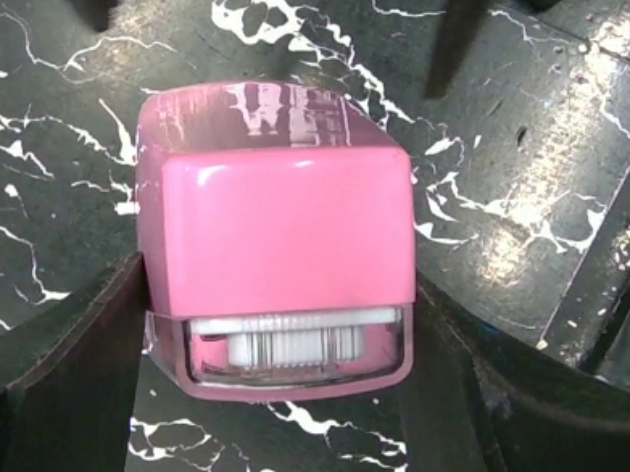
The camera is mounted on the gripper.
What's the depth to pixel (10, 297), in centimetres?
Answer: Approx. 31.1 centimetres
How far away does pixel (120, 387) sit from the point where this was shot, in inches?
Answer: Approx. 4.4 inches
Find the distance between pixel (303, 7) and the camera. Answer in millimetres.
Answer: Approx. 289 millimetres
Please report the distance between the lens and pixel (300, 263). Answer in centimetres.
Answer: Approx. 9.5 centimetres
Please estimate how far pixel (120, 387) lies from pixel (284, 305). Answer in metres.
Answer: Approx. 0.039 metres
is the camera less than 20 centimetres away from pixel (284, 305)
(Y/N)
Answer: Y
